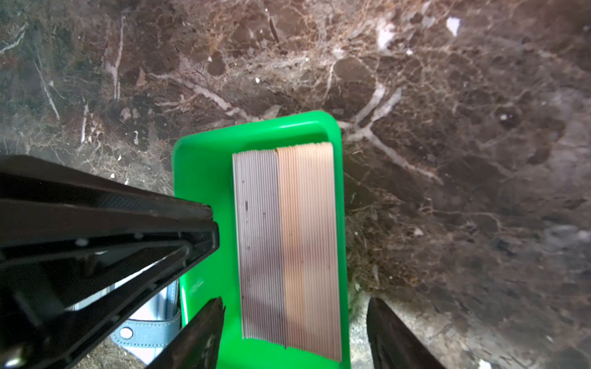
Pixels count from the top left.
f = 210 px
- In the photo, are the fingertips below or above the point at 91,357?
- Above.
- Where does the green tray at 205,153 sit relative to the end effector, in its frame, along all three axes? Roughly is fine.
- 49 millimetres left, 52 millimetres up, 54 millimetres forward.
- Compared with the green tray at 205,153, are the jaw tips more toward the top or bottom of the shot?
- Bottom.
